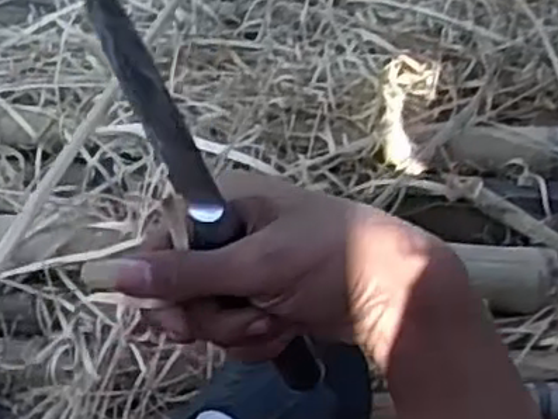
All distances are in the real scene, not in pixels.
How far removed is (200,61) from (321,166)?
21.5cm

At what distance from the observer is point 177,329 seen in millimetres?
356

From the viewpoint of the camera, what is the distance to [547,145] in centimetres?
88.4

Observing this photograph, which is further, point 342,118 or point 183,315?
point 342,118

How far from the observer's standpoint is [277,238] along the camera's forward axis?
0.350 metres

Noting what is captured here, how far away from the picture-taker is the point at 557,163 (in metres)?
0.886

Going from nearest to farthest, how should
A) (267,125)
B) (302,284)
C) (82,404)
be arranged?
(302,284) → (82,404) → (267,125)

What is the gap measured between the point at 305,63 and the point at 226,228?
587 millimetres

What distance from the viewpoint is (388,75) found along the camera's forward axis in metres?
0.913

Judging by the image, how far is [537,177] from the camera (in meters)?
0.858

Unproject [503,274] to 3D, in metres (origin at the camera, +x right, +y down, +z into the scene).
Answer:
(0.188, 0.054, 0.792)

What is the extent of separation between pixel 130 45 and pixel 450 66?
64.5cm

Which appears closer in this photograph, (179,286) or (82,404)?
(179,286)

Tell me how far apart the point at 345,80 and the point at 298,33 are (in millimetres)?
131

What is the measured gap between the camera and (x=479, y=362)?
372 millimetres

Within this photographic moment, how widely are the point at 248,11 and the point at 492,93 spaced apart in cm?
28.6

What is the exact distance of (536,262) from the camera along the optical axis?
0.808 m

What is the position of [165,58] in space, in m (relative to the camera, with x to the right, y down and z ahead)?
(-0.114, -0.152, 0.906)

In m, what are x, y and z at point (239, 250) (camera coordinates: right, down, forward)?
(-0.015, 0.016, 0.350)

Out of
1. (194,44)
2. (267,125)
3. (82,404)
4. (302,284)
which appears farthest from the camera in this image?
(194,44)

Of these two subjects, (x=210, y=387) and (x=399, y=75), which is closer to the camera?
(x=210, y=387)

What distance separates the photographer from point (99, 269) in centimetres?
35.5

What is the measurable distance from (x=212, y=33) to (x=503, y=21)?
31.4 cm
